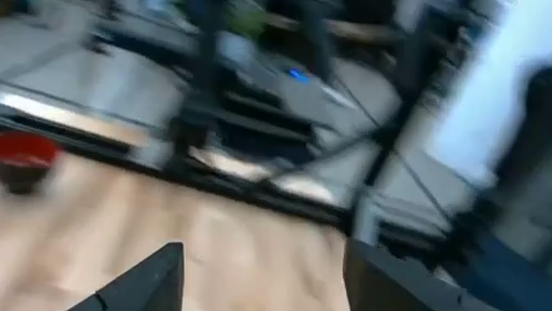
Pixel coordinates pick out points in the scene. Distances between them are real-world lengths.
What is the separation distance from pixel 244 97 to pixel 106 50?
0.43m

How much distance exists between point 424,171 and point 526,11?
1.57m

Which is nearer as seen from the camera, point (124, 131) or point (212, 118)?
point (212, 118)

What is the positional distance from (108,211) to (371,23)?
47.0 cm

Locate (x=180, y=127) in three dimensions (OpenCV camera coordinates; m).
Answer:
(-0.174, -0.051, 0.722)

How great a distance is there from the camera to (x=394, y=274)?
8.5cm

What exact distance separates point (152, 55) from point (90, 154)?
525 mm

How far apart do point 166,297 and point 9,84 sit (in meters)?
3.53

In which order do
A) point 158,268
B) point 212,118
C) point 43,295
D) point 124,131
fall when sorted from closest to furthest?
1. point 158,268
2. point 43,295
3. point 212,118
4. point 124,131

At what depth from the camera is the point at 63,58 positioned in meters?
3.80

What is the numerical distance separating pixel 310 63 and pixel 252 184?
0.45 m

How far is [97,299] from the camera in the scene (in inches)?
2.68

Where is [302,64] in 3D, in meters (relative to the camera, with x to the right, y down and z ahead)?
(0.023, -0.083, 0.386)

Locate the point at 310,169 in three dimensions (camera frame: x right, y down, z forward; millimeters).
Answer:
(62, 28, 781)

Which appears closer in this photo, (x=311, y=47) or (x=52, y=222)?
(x=311, y=47)

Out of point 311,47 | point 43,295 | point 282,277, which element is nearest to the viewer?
point 311,47

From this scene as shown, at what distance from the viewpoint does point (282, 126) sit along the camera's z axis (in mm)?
1258

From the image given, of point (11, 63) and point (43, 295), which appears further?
point (11, 63)

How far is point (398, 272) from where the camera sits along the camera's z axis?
0.09m

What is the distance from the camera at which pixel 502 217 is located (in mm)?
823

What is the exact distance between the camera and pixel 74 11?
5.09 metres

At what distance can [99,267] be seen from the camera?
1.660ft

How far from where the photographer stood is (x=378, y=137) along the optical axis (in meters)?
0.76
